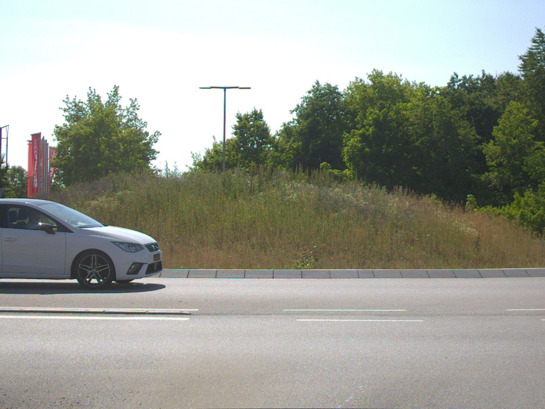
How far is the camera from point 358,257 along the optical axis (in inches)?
1034

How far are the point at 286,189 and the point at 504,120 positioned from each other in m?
45.1

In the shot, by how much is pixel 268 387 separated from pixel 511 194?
6220cm

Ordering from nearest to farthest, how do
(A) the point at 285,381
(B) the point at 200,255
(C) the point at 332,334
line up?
(A) the point at 285,381 < (C) the point at 332,334 < (B) the point at 200,255

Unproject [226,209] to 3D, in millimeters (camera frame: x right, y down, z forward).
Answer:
(-1184, 135, 30203)

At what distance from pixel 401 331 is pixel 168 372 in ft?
12.7

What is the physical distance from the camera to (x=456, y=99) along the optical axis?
75.5 metres

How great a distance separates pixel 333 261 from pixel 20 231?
869cm

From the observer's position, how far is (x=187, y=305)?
609 inches

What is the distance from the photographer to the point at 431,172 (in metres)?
73.3

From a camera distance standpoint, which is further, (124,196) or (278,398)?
(124,196)

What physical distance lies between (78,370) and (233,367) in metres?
1.29

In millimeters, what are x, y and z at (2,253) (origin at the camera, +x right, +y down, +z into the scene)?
(-4276, 768, 18571)

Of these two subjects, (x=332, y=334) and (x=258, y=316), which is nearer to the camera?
(x=332, y=334)

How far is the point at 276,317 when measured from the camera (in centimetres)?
1399

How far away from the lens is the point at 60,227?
60.8 feet

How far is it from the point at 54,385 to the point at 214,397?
1.30 meters

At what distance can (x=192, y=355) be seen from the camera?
34.5 feet

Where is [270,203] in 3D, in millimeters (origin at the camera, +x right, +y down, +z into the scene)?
(-44, -11, 29495)

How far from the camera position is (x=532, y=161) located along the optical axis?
69724mm

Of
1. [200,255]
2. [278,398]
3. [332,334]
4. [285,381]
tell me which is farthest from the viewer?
[200,255]

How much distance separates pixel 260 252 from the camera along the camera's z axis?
26438 millimetres
